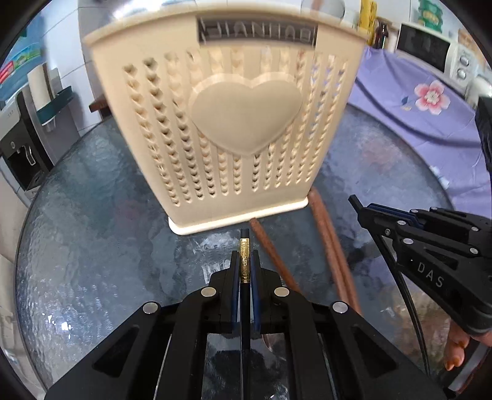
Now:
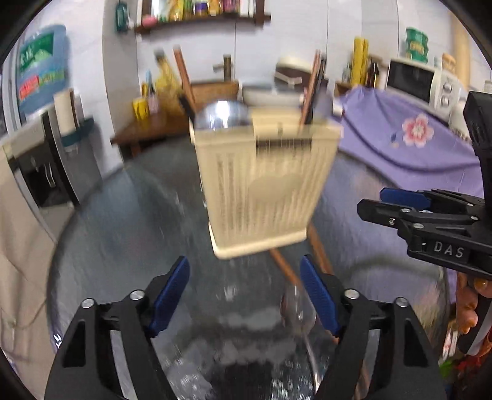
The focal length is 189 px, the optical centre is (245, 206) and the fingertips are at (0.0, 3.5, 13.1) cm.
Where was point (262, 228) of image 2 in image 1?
[236, 196]
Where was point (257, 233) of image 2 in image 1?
[229, 202]
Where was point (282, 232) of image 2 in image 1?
[271, 202]
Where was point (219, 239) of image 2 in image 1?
[172, 211]
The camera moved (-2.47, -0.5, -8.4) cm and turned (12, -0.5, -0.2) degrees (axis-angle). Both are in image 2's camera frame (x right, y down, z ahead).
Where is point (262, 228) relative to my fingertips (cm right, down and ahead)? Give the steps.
In image 1: (236, 196)
Lens distortion: small
With the camera's turn undone = (236, 196) rotated by (-12, 0.5, 0.2) degrees = (238, 236)
Disparity in x = 238 - 262 = -24 px
Pixels from centre = 238 - 245 = -7 px
Depth = (focal length * move right - pixels from centre * move ahead) / disparity = (189 * (-2.47) - (-7) * (-8.4)) / (-24) = (-466.83 - 58.8) / (-24) = -525.63 / (-24) = 21.9 cm
Right of the camera = (x - centre x) * depth / focal length = (262 - 245) * 21.9 / 189 = 2.0 cm
Down from the camera = (y - centre y) * depth / focal length = (228 - 206) * 21.9 / 189 = 2.5 cm
From the fingertips = (right, down, depth) - fingertips = (2.0, 2.5, 21.9) - (0.0, 3.5, 13.1) = (2.0, -1.0, 8.8) cm
Is that point where the fingertips would close? no
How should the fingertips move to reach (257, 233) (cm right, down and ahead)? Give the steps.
In image 1: (229, 202)
Lens distortion: small
With the camera's turn undone = (229, 202) rotated by (-12, 0.5, 0.2) degrees = (230, 242)
Disparity in x = 230 - 257 = -27 px
Pixels from centre = 230 - 245 = -15 px
Depth = (focal length * move right - pixels from centre * move ahead) / disparity = (189 * (-2.47) - (-15) * (-8.4)) / (-27) = (-466.83 - 126) / (-27) = -592.83 / (-27) = 22.0 cm
Right of the camera = (x - centre x) * depth / focal length = (257 - 245) * 22.0 / 189 = 1.4 cm
Down from the camera = (y - centre y) * depth / focal length = (233 - 206) * 22.0 / 189 = 3.1 cm
From the fingertips = (right, down, depth) - fingertips = (1.4, 3.1, 22.0) - (0.0, 3.5, 13.1) = (1.4, -0.4, 8.9) cm
Is that point where the fingertips would close? no
